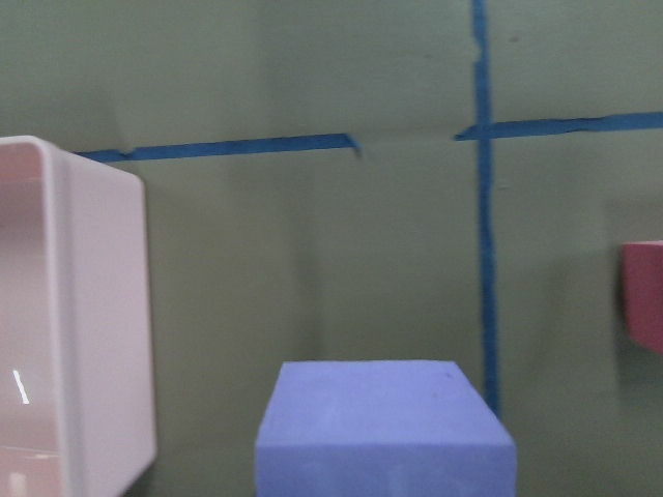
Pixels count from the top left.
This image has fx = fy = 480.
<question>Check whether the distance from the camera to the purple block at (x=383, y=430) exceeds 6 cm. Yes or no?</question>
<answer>yes</answer>
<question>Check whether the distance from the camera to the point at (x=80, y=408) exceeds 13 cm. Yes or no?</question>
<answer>yes</answer>
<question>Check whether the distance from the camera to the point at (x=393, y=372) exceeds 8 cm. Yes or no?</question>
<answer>yes</answer>
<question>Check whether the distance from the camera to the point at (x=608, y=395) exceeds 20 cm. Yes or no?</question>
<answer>yes</answer>
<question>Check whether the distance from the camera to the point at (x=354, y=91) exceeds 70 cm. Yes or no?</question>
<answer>no</answer>
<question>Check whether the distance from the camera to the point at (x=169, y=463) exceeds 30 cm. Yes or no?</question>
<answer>yes</answer>
